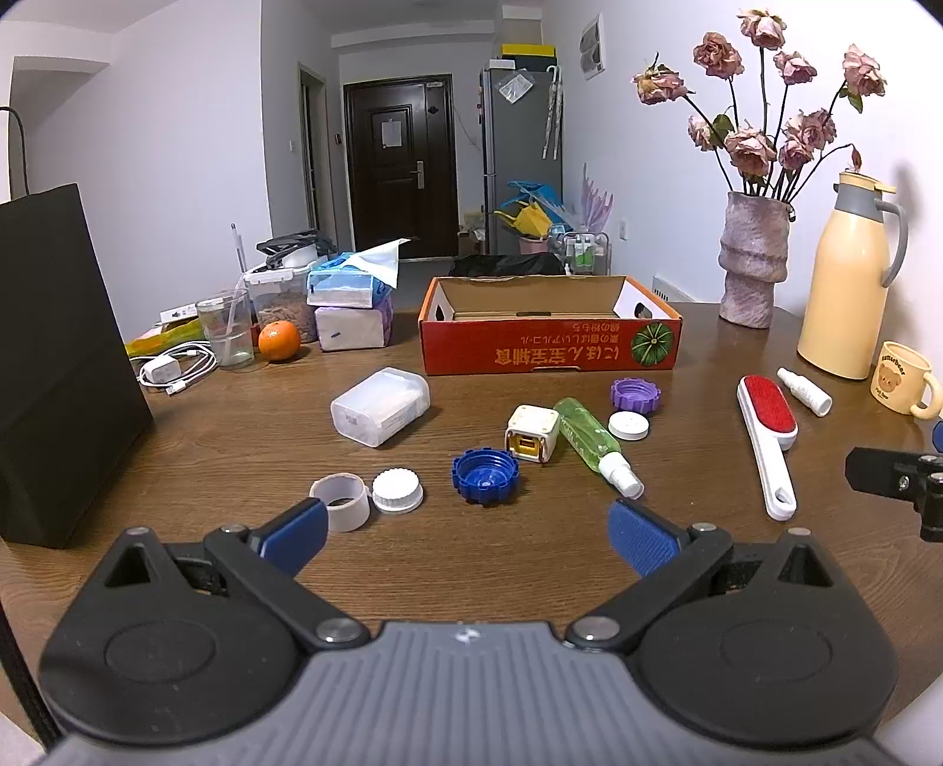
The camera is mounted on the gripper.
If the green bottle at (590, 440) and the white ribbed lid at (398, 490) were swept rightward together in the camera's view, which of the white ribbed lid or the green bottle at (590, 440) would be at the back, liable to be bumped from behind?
The white ribbed lid.
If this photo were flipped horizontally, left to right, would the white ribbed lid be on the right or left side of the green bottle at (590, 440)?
Right.
